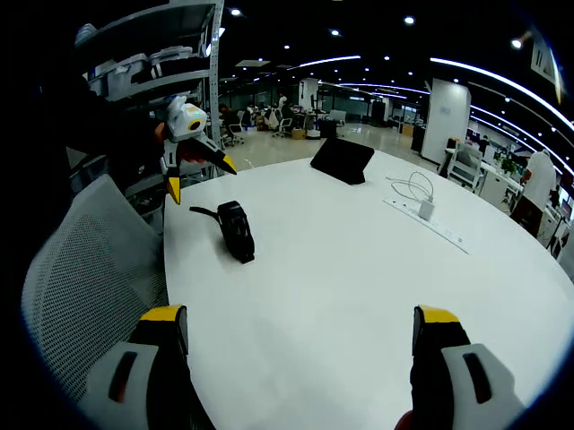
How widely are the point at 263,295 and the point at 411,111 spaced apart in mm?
6963

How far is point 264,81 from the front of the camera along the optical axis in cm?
527.8

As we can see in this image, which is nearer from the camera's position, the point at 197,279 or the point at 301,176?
the point at 197,279

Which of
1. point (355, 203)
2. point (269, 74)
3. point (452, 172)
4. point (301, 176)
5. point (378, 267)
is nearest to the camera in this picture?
point (378, 267)

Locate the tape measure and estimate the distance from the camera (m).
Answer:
(235, 229), 0.303 m

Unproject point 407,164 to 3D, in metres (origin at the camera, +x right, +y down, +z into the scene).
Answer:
(0.618, -0.306, 0.883)

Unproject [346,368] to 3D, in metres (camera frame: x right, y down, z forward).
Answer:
(0.063, 0.181, 0.174)

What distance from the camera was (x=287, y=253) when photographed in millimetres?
347

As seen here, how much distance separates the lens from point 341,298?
0.865 feet

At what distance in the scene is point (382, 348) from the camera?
7.48 inches

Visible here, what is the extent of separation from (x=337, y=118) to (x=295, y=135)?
1588 mm

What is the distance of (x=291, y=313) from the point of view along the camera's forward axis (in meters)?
0.244

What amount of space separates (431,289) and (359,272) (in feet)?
0.478

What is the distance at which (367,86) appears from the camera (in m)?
5.128

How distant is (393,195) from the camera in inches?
21.69

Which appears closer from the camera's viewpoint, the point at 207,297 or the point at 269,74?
the point at 207,297

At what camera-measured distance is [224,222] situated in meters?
0.305

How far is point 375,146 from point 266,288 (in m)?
4.857
